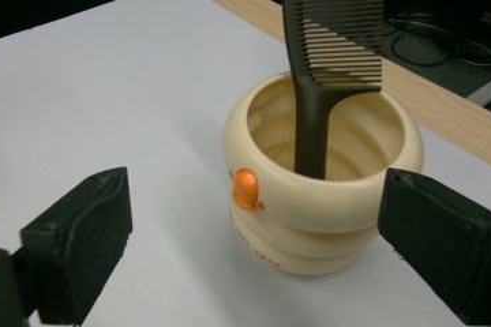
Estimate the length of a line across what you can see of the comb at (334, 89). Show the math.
True size ≈ 4.5 cm
Edges: (295, 89), (379, 89)
Size in the image = 379 − 295 = 84 px
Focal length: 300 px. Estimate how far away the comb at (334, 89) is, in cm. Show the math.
Distance from the camera = focal length × true size ÷ size in the image = 300 × 4.5 ÷ 84 = 16.1 cm
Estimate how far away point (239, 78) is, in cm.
33.2
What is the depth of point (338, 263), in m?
0.181
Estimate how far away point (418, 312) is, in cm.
18.2
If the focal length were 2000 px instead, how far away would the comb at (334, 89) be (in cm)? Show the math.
Distance from the camera = focal length × true size ÷ size in the image = 2000 × 4.5 ÷ 84 = 107.1 cm
